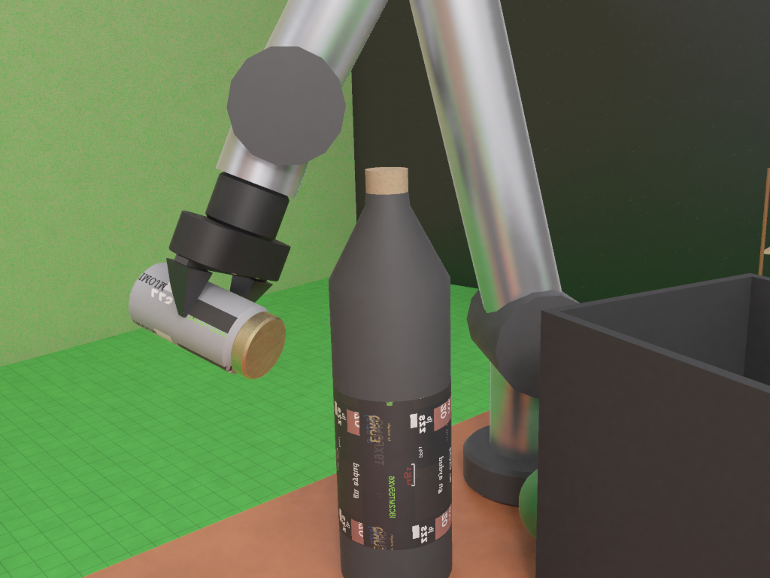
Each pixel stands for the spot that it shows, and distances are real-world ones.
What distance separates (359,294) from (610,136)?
3087 millimetres

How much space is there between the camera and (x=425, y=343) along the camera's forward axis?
22.15 inches

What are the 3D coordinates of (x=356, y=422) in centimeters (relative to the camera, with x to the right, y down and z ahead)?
(-2.1, 9.5, 57.8)

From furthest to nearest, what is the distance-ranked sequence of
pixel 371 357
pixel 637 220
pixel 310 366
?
pixel 637 220 → pixel 310 366 → pixel 371 357

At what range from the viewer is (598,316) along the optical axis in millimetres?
556

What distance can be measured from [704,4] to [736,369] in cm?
284.3

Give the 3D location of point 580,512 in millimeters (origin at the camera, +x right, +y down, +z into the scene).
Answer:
(128, 147, 534)

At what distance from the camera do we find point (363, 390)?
569 millimetres

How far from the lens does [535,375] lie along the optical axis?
0.70 metres

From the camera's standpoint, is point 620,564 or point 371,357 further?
point 371,357

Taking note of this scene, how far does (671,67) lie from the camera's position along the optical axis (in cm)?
319.7

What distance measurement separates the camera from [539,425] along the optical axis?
56.2 cm

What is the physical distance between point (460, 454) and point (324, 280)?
3.47 metres

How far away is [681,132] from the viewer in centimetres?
322.0

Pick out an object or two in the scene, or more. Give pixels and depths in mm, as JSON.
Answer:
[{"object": "bottle", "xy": [392, 390], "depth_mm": 563}]

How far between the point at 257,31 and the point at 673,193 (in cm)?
197.5

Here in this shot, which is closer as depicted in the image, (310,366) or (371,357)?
(371,357)

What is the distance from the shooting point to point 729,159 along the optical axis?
3124 millimetres
